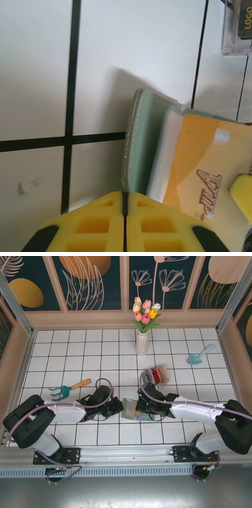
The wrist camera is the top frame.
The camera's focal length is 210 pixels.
Question: how far r the fingers from the box @ (x=249, y=31)
1: 94 mm
2: 161 mm
Answer: 2: 161 mm

